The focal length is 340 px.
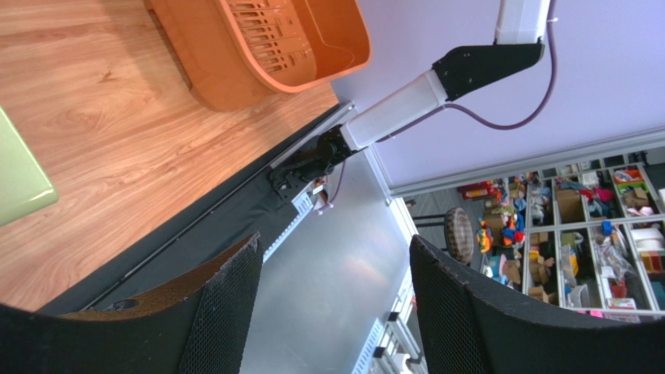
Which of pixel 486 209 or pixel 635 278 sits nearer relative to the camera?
pixel 635 278

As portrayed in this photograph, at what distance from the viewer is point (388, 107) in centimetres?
54.4

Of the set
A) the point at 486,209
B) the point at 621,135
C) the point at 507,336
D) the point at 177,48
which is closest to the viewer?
the point at 507,336

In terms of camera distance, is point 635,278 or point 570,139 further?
point 635,278

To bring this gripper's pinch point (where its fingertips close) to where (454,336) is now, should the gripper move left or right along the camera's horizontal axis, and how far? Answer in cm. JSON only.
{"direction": "right", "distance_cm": 3.1}

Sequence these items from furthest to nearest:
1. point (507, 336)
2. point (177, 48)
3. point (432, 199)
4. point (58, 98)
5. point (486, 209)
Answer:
point (486, 209), point (432, 199), point (177, 48), point (58, 98), point (507, 336)

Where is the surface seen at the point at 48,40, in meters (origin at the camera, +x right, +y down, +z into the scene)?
(-0.350, -0.181, 0.404)

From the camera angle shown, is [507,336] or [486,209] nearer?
[507,336]

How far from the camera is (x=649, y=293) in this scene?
11.540 ft

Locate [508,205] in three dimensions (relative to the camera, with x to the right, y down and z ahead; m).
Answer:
(2.420, 0.212, 4.746)

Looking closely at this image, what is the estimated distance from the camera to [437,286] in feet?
0.336

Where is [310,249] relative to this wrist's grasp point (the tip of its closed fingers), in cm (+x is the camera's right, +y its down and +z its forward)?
(-5.4, 10.1, 54.3)

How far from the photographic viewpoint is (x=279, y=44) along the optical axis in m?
0.715

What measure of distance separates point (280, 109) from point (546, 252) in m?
4.980

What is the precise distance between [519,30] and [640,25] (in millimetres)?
373

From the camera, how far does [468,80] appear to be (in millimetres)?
457

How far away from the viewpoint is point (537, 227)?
483.1 cm

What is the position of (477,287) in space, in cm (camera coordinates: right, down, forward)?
(3.5, 2.4, 8.4)

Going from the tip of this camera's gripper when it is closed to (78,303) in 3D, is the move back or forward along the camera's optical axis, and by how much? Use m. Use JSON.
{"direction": "forward", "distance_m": 0.232}

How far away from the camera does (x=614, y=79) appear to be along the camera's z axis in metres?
0.646

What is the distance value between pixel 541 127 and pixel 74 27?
857 mm

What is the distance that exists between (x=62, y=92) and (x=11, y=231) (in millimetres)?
171

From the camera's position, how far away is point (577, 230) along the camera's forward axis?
178.46 inches

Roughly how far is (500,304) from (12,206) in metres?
0.283

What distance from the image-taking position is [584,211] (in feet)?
15.592

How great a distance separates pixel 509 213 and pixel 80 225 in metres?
5.070

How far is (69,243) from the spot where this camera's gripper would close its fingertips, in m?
0.389
